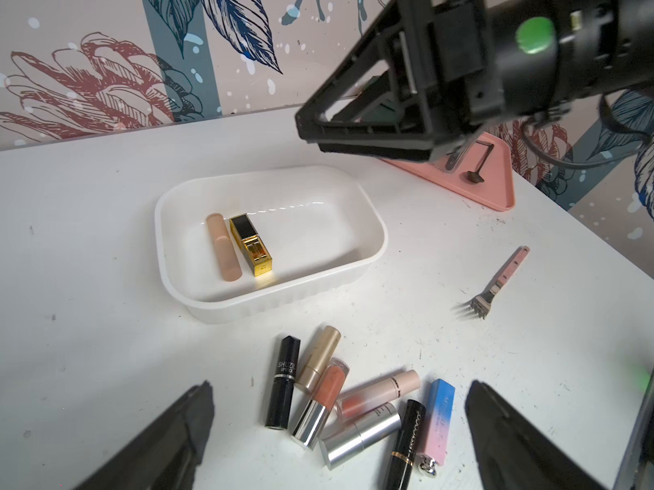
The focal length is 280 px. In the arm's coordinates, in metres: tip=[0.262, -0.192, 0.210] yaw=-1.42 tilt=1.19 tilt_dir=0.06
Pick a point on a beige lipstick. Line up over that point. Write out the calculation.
Beige lipstick: pixel (223, 246)
Where the gripper would land: (292, 455)
Gap right in the image: about -0.104 m
Gap up in the image: about 0.187 m
Image right, in the arm's axes = (cos(yaw), sin(yaw)) = (cos(-1.42), sin(-1.42)) = (0.150, -0.989)
Image up, in the arm's axes = (-sin(yaw), cos(yaw)) = (0.989, 0.150)
Move = gap right * image right + gap up * image up = -0.104 * (0.150, -0.989) + 0.187 * (0.989, 0.150) = (0.169, 0.131) m
Goal = tip + move = (0.262, -0.192) + (0.169, 0.131) = (0.431, -0.061) m
Length of the move = sqrt(0.169^2 + 0.131^2) = 0.214 m
Already lined up (within 0.02 m)? 0.214 >= 0.02, so no
